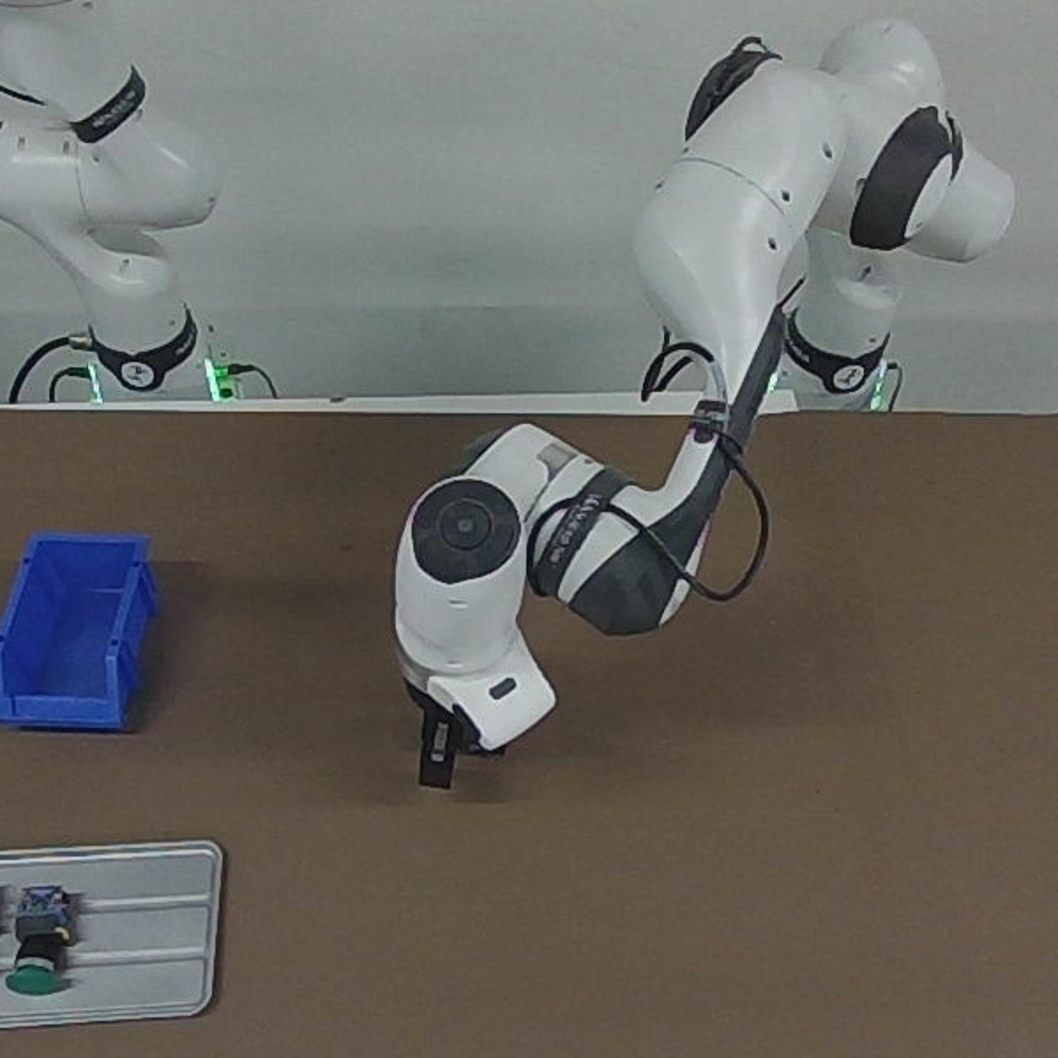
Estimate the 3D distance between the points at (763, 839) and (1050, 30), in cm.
131.3
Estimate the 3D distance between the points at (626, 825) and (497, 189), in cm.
115.1
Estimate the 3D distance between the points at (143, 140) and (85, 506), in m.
0.370
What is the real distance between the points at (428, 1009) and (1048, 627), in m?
0.710
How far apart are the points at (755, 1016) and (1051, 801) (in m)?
0.346
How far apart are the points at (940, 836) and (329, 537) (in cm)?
65.1
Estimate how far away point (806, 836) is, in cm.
94.5
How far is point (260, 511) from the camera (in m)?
1.149
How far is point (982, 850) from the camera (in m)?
0.938
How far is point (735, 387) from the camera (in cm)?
74.3
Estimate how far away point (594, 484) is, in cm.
73.4
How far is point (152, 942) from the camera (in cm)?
87.7
